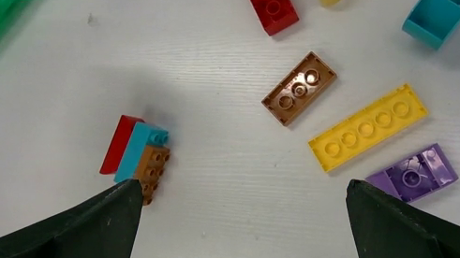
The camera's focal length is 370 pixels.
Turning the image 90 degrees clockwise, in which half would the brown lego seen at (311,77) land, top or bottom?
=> bottom
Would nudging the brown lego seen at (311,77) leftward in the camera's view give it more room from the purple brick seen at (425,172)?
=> yes
